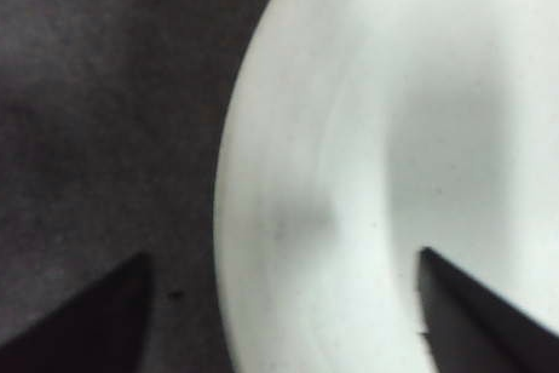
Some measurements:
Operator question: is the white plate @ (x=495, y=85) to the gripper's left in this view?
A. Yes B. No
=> B. No
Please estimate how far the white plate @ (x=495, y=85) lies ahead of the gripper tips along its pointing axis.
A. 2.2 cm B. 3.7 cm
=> B. 3.7 cm
